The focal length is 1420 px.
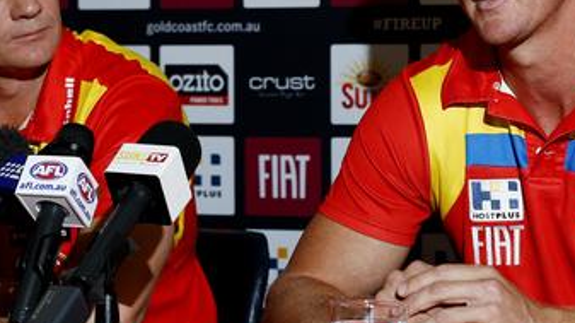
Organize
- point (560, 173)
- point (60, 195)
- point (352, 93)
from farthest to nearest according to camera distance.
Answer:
1. point (352, 93)
2. point (560, 173)
3. point (60, 195)

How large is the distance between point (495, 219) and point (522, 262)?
8 cm

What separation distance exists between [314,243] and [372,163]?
176mm

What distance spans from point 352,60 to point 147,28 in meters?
0.50

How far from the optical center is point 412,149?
2.45 metres

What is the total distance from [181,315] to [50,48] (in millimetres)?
533

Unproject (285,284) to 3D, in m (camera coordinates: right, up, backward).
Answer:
(0.00, -0.20, -2.31)

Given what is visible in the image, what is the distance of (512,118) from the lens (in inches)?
94.3

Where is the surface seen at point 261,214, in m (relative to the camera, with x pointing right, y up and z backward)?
(-0.06, -0.12, -3.26)

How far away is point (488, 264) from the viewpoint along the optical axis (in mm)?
2421

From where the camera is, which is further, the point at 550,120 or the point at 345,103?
the point at 345,103

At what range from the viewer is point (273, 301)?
89.7 inches

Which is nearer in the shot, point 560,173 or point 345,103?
point 560,173

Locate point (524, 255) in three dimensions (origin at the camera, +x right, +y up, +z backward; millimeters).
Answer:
(400, -158, -2400)

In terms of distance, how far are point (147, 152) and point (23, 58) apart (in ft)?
2.92

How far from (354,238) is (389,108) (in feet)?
0.79

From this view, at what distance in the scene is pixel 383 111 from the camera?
2485mm

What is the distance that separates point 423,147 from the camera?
96.2 inches

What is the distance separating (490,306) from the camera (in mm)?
1898

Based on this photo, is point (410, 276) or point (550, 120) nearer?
point (410, 276)

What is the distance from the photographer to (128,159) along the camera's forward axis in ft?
5.68

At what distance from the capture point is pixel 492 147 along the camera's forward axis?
2.42 m

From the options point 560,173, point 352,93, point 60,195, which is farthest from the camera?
point 352,93
